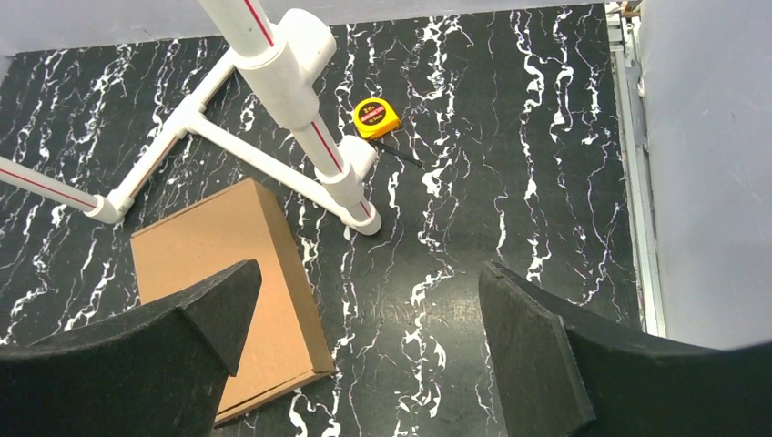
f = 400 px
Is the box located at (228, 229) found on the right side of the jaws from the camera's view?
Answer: nope
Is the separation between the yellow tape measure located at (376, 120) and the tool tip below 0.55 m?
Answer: yep
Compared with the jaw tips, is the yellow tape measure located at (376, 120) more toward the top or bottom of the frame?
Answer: Top.
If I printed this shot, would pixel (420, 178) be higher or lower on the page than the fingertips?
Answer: Higher.
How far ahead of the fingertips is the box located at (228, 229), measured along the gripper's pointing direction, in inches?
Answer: 9.0 in forward.
